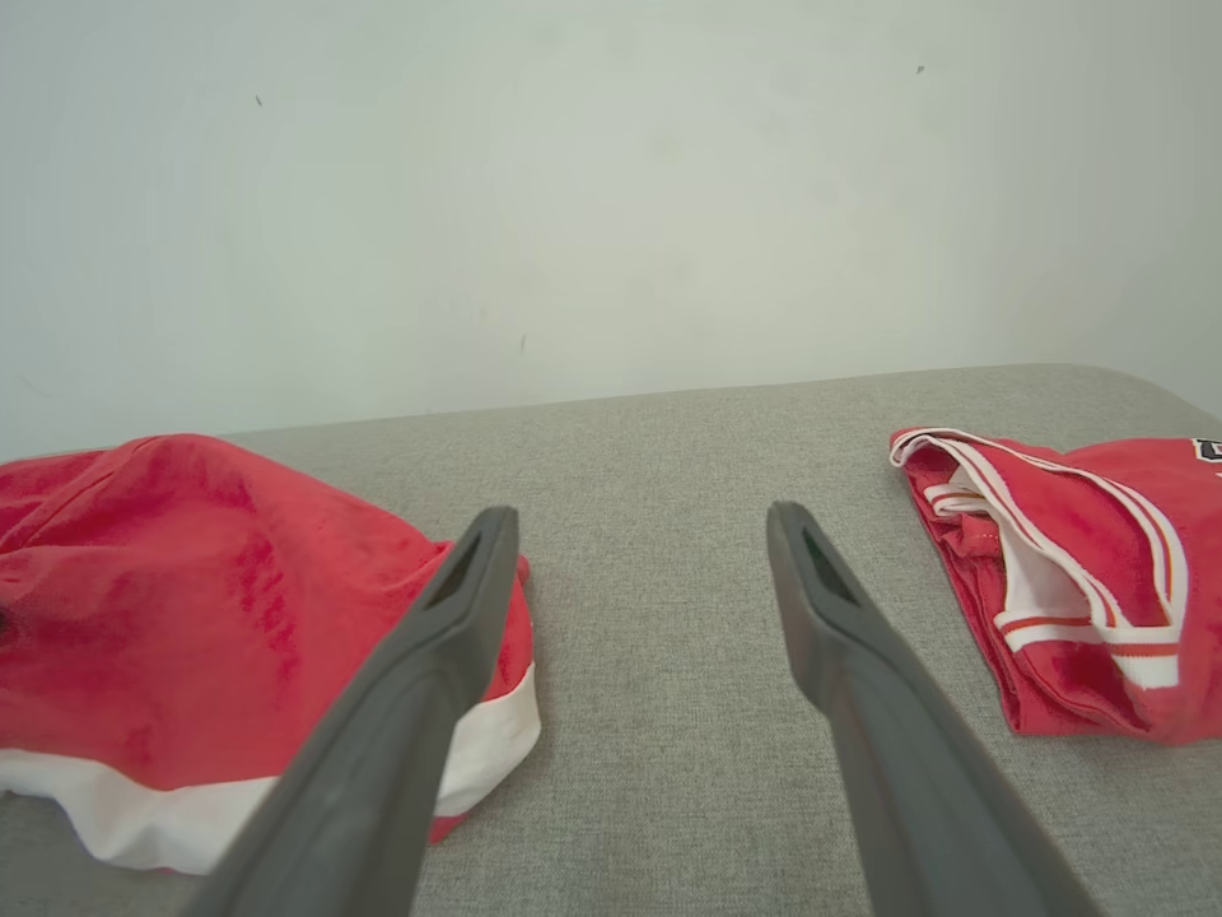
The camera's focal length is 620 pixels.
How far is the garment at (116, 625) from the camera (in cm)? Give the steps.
Real size ~ 13.9 cm
Opposite edges: (32, 793), (212, 439)
Size in pixels = sqrt((212 - 32)**2 + (793 - 439)**2) = 397 px
Distance = focal length * real size / size in pixels = 620 * 13.9 / 397 = 21.7 cm
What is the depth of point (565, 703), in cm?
22.4
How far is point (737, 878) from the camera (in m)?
0.174
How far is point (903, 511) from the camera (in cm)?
29.6
